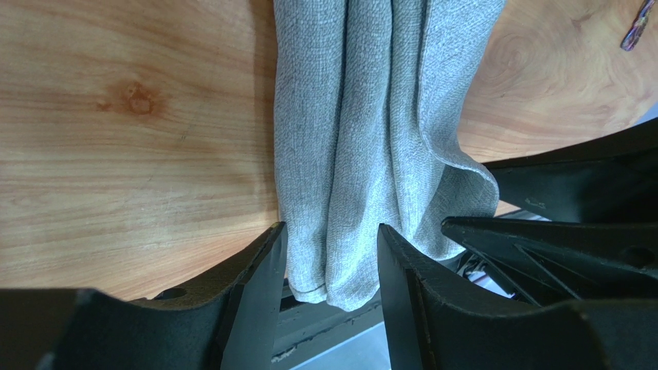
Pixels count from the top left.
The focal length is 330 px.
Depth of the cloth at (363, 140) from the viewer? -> 12.6 centimetres
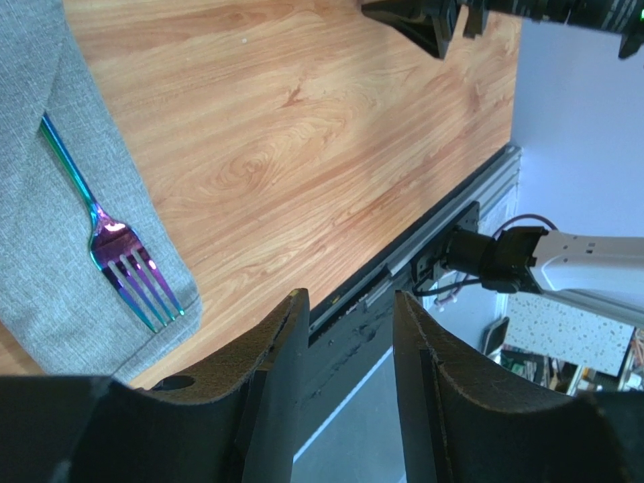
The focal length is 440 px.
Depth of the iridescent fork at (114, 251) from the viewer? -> 24.9 centimetres
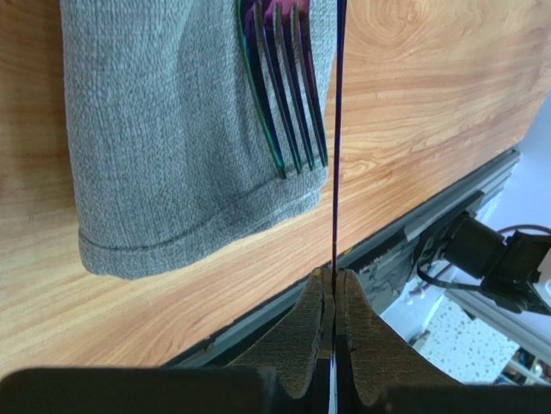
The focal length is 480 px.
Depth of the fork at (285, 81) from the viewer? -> 14.3 centimetres
